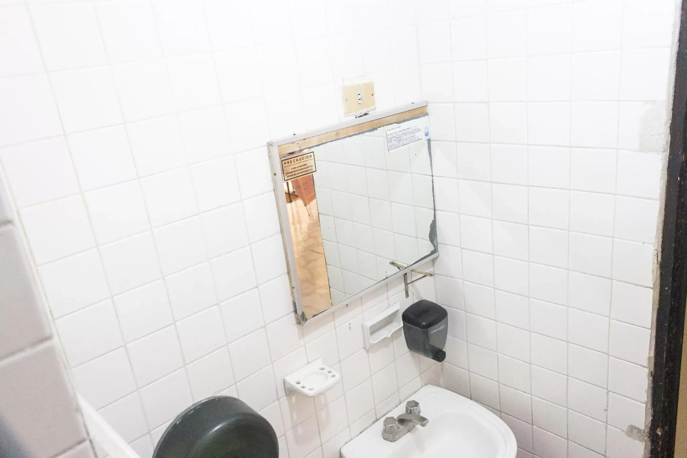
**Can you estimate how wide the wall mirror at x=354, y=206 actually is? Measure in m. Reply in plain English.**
Looks like 0.60 metres.

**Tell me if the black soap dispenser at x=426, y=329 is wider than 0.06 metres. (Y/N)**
Y

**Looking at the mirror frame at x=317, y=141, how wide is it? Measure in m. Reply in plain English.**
It's about 0.50 metres across.

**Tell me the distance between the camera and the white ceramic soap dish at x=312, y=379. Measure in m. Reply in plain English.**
That's 1.66 metres.

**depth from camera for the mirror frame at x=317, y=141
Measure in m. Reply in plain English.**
I'd say 1.61 metres.

